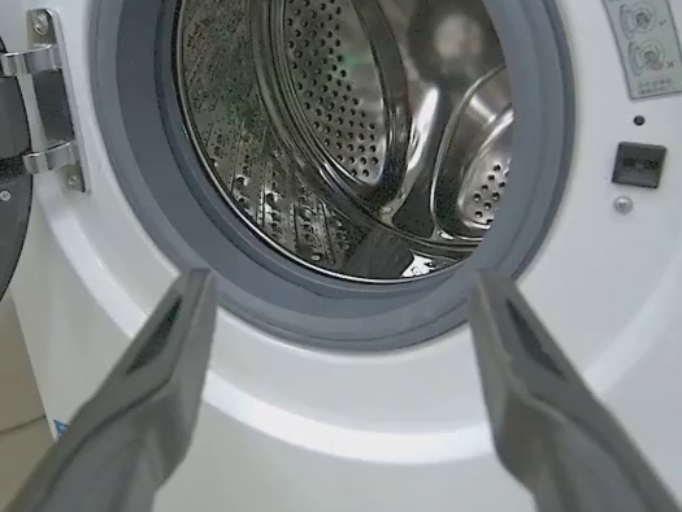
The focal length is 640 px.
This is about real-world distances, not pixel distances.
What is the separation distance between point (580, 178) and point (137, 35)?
0.319 meters

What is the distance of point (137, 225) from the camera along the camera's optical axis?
507 mm

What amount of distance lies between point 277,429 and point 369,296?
0.455 ft

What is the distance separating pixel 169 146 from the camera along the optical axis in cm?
52.1

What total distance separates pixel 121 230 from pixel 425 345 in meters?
0.263

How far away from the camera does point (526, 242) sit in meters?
0.358

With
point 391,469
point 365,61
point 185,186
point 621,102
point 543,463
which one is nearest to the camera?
point 543,463

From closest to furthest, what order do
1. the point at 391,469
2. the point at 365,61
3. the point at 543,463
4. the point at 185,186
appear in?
the point at 543,463 < the point at 391,469 < the point at 185,186 < the point at 365,61

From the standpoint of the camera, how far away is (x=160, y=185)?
49.7cm

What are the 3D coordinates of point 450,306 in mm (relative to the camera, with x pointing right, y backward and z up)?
(68, -398, -31)

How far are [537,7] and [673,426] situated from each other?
23.3 centimetres

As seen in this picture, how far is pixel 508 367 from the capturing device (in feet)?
0.288

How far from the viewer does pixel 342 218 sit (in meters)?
0.803

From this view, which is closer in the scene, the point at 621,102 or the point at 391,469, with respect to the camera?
the point at 621,102

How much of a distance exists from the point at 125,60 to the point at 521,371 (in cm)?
43.7

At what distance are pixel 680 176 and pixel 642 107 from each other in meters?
0.038

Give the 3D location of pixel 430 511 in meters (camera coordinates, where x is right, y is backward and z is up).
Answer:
(0.064, -0.459, -0.183)

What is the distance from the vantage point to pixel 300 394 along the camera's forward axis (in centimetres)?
49.5

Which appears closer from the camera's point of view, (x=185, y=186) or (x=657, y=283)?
(x=657, y=283)

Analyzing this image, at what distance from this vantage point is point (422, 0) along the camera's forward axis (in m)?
0.703

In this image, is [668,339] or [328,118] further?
[328,118]

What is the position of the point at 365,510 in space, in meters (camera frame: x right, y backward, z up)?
(0.019, -0.491, -0.195)

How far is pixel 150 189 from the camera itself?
1.598 feet
